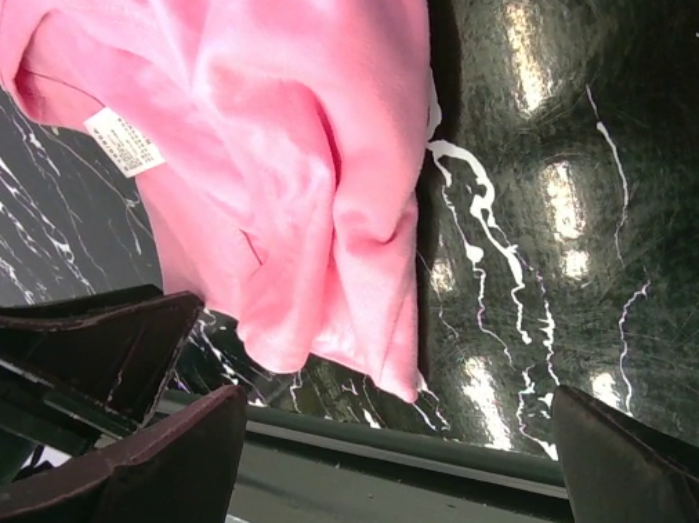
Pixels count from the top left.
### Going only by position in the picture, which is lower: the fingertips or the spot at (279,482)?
the spot at (279,482)

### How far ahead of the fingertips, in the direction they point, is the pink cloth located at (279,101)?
~8.7cm

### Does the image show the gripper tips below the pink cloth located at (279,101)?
yes

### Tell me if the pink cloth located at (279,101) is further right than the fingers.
no

